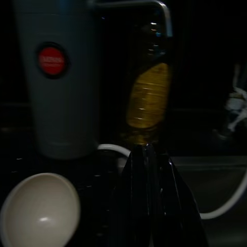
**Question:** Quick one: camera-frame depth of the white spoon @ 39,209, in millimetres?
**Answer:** Roughly 199 mm from the viewpoint.

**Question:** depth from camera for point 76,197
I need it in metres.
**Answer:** Its depth is about 0.199 m.

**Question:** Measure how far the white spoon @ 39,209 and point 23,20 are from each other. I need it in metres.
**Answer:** About 0.220 m, straight-line.

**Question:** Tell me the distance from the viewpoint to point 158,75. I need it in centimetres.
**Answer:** It's roughly 37.8 cm from the lens.

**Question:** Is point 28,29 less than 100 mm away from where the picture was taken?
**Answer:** no

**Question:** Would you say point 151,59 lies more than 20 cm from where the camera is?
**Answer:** yes

